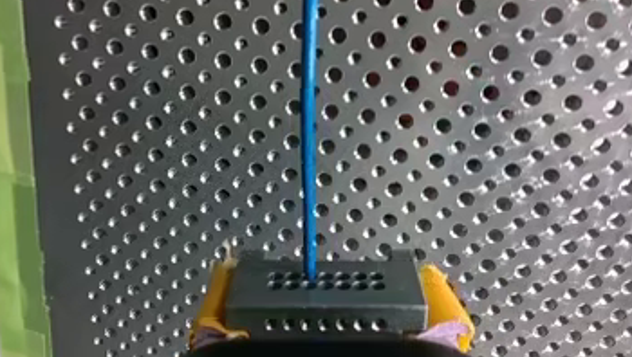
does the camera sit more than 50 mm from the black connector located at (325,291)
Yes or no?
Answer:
Yes.
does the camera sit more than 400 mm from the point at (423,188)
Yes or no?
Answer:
No.
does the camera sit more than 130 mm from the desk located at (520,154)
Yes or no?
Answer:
Yes.
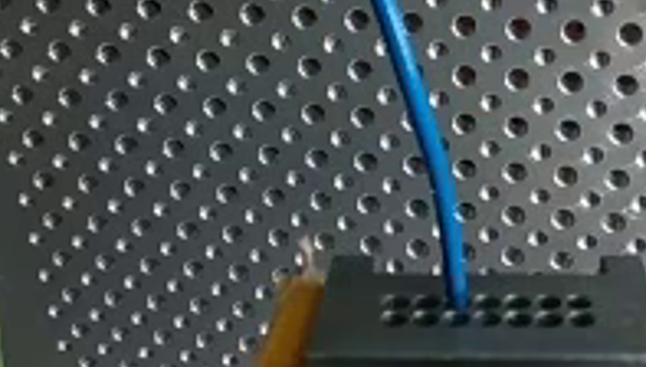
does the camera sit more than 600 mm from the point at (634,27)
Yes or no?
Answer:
No.
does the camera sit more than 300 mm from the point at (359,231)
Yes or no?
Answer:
Yes.
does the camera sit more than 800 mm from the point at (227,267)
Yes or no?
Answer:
No.
